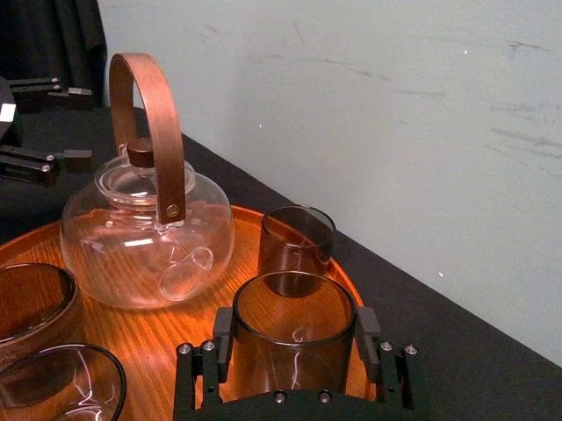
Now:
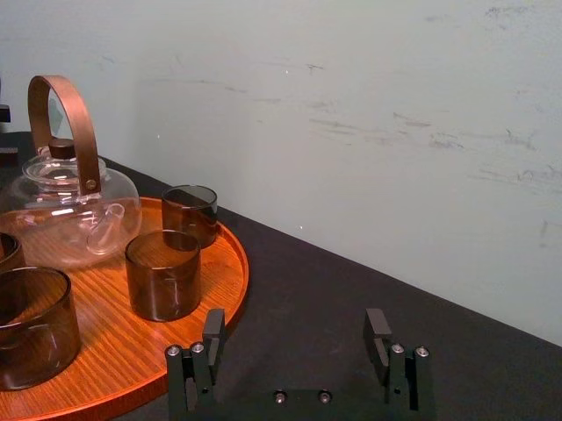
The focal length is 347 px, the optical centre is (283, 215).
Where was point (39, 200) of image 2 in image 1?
[110, 224]
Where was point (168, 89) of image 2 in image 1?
[278, 69]
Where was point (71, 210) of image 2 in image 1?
[147, 240]
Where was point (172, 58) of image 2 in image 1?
[289, 27]
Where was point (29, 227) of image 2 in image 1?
[96, 254]
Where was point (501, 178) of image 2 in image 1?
out of view
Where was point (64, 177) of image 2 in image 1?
[143, 194]
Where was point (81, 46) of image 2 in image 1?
[184, 12]
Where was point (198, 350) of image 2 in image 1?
on the gripper
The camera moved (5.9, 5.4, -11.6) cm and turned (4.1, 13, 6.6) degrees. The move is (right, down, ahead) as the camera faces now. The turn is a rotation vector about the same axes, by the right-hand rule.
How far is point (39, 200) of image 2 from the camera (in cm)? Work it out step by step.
Match in image 1: (110, 224)
Lens distortion: small
With the camera's turn undone = (110, 224) rotated by (-4.1, -13, -6.6) degrees = (0, 281)
Disparity in y = 281 - 200 = 81 px
Pixels from centre = 281 - 215 = 66 px
Depth = (focal length * move down - pixels from centre * move ahead) / disparity = (347 * 5.4 - 66 * (-11.6)) / 81 = (1873.8 - (-765.6)) / 81 = 2639.4 / 81 = 32.6 cm
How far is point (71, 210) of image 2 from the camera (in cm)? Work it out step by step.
Match in image 1: (147, 240)
Lens distortion: small
With the camera's turn undone = (147, 240) rotated by (-4.1, -13, -6.6) degrees = (50, 293)
Disparity in y = 293 - 210 = 83 px
Pixels from centre = 293 - 215 = 78 px
Depth = (focal length * move down - pixels from centre * move ahead) / disparity = (347 * 5.4 - 78 * (-11.6)) / 83 = (1873.8 - (-904.8)) / 83 = 2778.6 / 83 = 33.5 cm
